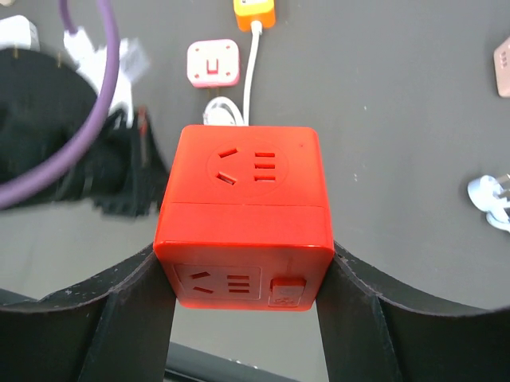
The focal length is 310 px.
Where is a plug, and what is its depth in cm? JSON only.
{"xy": [243, 242], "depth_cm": 10.1}
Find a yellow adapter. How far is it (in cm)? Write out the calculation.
Position in the image: (264, 12)
Edge pixels: (236, 15), (275, 15)
Apparent size = 275 - 236 = 39 px
Physical size ~ 4.9 cm
Distance from the camera = focal length * physical size / apparent size = 310 * 4.9 / 39 = 38.9 cm
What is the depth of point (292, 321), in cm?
35.4
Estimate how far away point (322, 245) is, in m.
0.101
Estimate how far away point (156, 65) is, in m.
0.415
